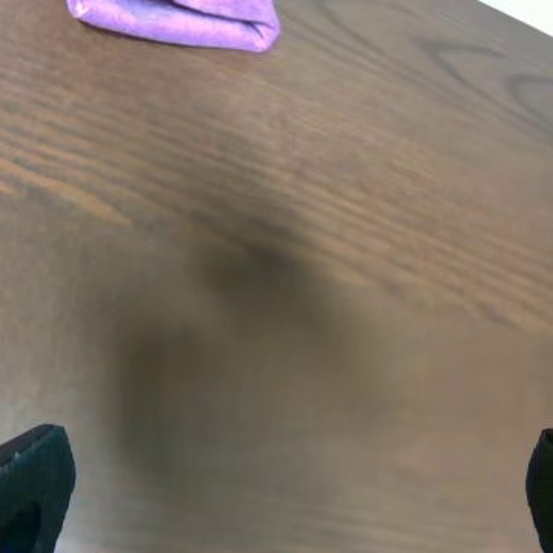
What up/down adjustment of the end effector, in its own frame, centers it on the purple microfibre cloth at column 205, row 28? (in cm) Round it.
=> The up/down move of the end effector in its own frame that lines it up with the purple microfibre cloth at column 205, row 28 is 8cm up.
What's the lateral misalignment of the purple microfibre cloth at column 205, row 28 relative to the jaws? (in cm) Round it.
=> For the purple microfibre cloth at column 205, row 28: 6cm to the left.
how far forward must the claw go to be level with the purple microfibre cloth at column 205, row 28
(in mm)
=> The purple microfibre cloth at column 205, row 28 is 302mm ahead.
